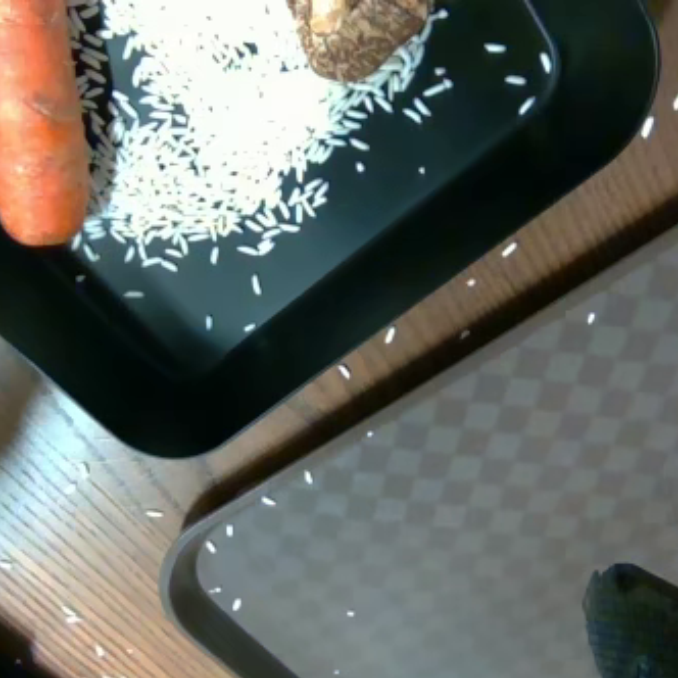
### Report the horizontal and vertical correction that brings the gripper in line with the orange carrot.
65 mm left; 59 mm up.

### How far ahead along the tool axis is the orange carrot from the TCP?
Approx. 118 mm.

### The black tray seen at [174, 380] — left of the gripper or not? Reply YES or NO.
YES.

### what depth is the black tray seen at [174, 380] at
Approx. 242 mm.

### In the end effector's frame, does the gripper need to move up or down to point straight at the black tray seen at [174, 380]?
Down.

